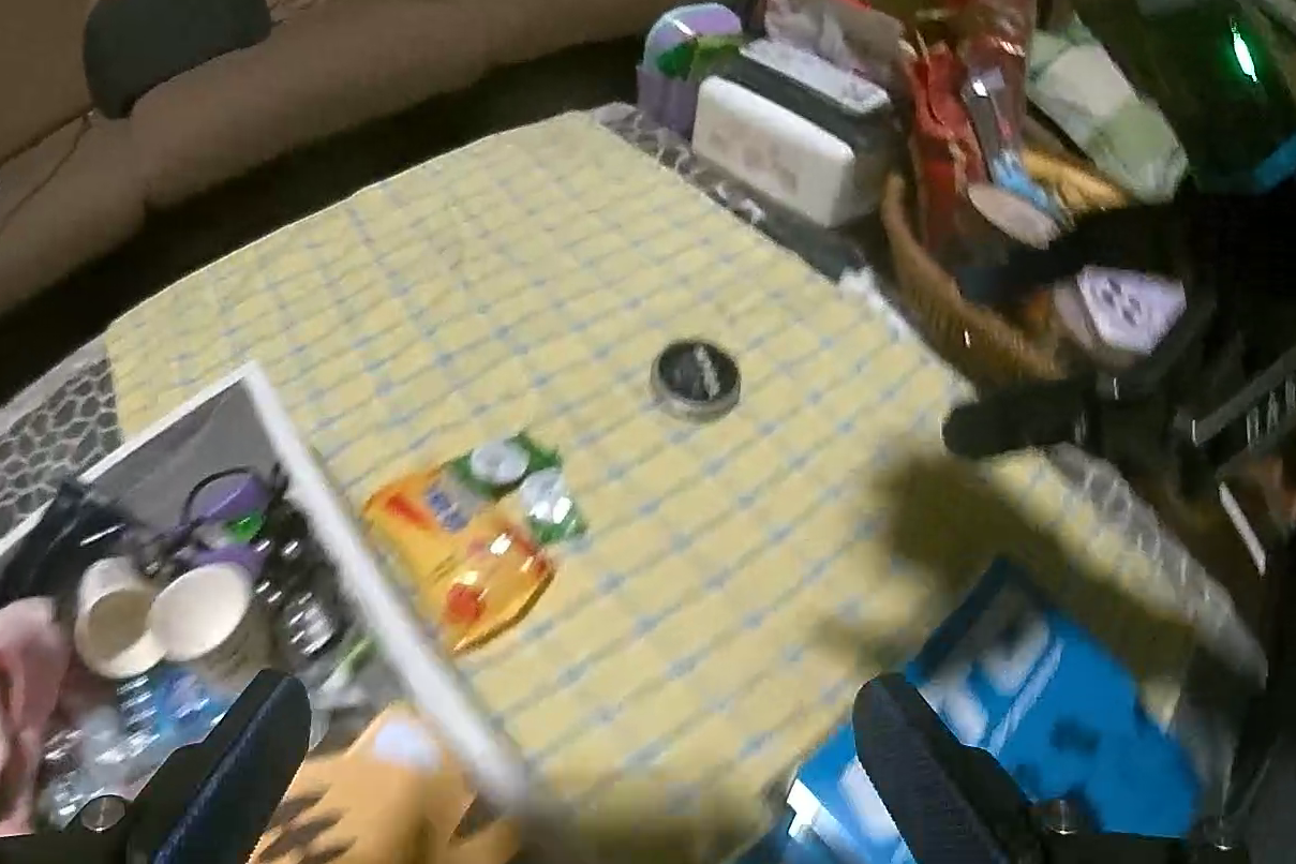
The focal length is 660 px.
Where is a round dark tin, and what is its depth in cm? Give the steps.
Pixel: (694, 376)
Opposite edges: (652, 367), (741, 392)
Size in the image = sqrt((741 - 652)^2 + (392 - 367)^2) = 92 px
True size ≈ 5.8 cm
Distance = focal length * true size / size in the image = 660 * 5.8 / 92 = 41.6 cm
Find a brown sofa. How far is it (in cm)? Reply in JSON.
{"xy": [258, 95], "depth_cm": 81.8}
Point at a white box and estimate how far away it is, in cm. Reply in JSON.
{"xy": [358, 567], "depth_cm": 24.3}
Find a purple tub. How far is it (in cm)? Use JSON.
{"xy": [688, 55], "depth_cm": 54.6}
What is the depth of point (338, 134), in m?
0.898
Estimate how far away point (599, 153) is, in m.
0.591
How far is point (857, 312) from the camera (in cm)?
45.8
